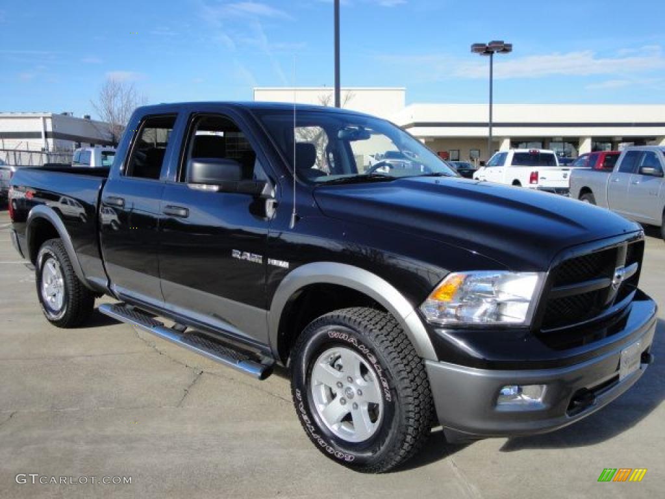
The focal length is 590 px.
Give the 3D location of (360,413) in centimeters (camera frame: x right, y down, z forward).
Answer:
(15, 85, 310)

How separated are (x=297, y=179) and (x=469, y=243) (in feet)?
3.88

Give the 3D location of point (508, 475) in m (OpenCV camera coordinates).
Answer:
(0.92, 1.18, 3.11)

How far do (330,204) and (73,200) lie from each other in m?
2.90

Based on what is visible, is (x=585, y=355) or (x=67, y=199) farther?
(x=67, y=199)

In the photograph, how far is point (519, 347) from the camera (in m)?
2.60

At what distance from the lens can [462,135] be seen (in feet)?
156

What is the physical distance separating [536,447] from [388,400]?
3.69ft

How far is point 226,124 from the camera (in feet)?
13.5

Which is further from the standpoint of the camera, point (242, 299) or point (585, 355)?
point (242, 299)

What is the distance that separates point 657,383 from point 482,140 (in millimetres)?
47914

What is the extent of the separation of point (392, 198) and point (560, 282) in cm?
96

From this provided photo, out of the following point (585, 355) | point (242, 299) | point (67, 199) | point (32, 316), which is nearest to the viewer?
point (585, 355)

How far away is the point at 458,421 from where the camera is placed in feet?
8.87

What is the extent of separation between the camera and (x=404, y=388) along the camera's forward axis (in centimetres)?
278

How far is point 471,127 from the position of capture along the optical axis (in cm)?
4766

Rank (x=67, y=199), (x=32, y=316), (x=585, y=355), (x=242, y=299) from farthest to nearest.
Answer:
(x=32, y=316) > (x=67, y=199) > (x=242, y=299) > (x=585, y=355)

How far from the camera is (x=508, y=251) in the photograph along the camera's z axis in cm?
266

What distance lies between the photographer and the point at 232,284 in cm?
365

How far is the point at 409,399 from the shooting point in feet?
9.11

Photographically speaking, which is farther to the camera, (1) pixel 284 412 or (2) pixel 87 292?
(2) pixel 87 292

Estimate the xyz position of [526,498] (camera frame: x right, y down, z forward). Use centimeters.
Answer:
(94, 121, 289)

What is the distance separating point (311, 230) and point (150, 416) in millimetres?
1702
